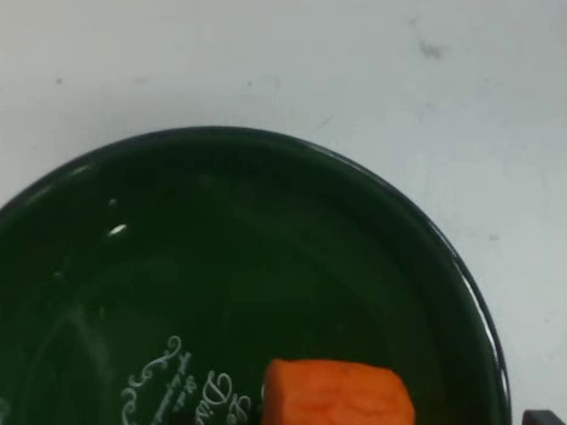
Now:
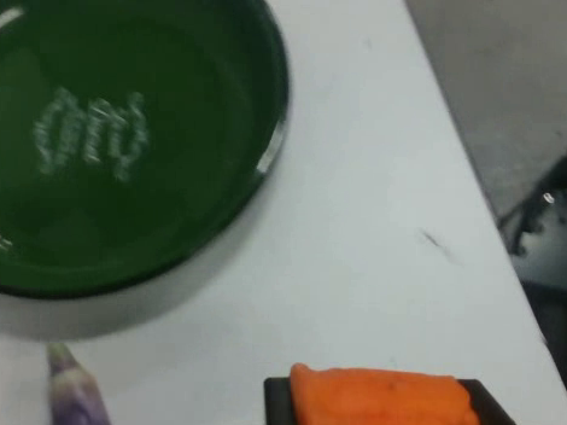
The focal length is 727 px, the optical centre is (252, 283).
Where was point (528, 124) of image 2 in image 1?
out of view
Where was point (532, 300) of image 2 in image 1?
out of view
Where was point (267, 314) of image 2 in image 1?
out of view
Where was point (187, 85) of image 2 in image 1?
hidden
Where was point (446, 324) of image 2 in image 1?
out of view
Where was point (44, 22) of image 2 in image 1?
[182, 237]
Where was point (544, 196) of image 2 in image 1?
out of view
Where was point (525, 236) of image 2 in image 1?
out of view
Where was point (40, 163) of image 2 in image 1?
out of view
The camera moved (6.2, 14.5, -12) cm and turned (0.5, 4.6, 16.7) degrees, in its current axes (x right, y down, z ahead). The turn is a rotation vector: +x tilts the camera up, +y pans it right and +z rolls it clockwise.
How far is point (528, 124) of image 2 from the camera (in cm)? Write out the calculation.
Match in image 1: out of view, so can't triangulate
Depth by eye ~ 96.7 cm
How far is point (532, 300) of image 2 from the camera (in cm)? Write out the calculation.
Match in image 1: out of view, so can't triangulate
Depth by eye ~ 76.1 cm
